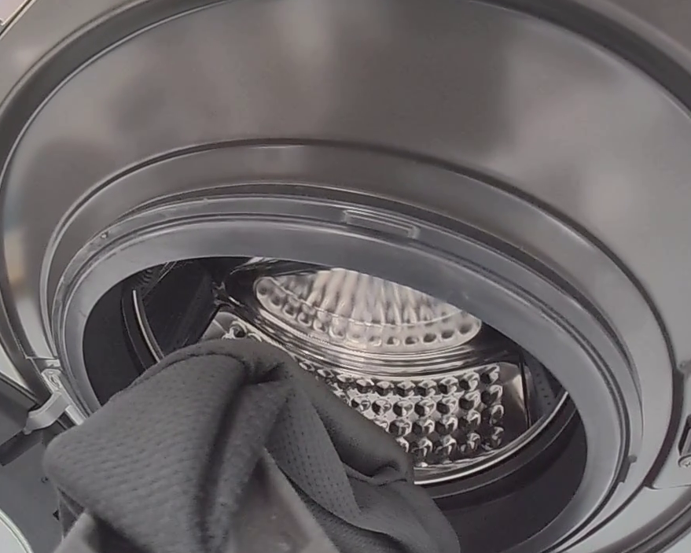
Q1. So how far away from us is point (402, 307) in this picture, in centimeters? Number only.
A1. 54.2

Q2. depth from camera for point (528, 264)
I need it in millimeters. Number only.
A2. 128

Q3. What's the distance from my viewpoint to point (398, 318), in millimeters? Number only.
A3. 546

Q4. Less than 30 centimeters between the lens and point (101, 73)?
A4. yep

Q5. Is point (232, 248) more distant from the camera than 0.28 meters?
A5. nope

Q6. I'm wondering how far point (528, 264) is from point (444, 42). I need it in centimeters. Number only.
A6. 7.0

